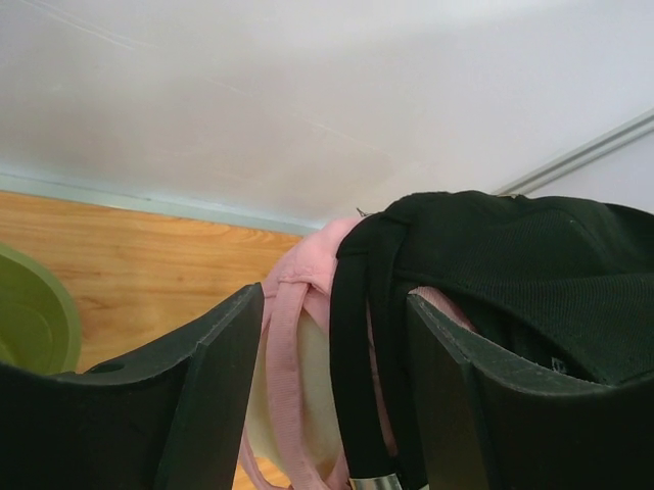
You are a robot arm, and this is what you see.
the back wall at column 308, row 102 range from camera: 476 millimetres
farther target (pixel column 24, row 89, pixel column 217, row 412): pixel column 24, row 89
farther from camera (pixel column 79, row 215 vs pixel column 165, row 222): pixel column 165, row 222
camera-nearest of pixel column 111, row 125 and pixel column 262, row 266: pixel column 111, row 125
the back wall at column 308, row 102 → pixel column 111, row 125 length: 222 millimetres
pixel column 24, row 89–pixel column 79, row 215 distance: 168 millimetres
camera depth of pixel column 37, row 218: 463 millimetres
